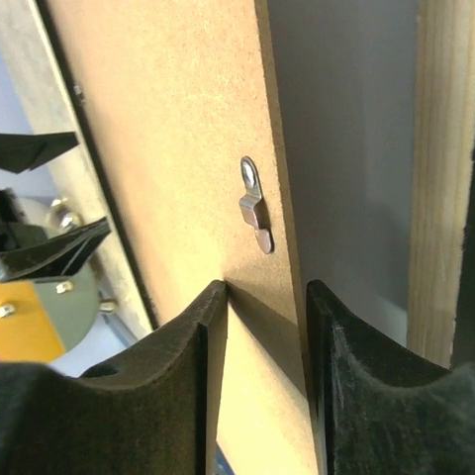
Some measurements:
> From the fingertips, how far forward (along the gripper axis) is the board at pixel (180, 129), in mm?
37
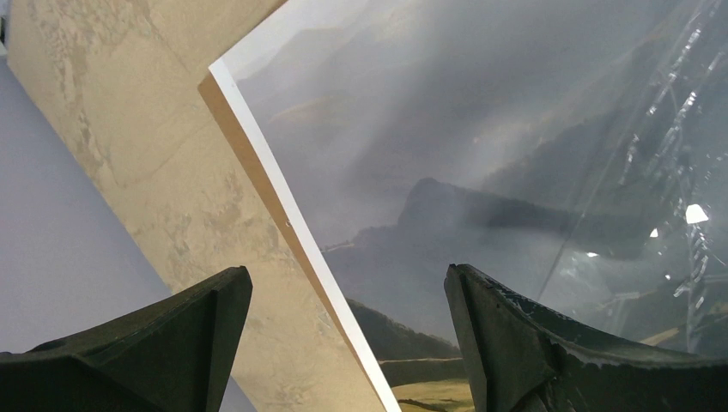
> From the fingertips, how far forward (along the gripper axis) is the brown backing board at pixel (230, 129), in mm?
103
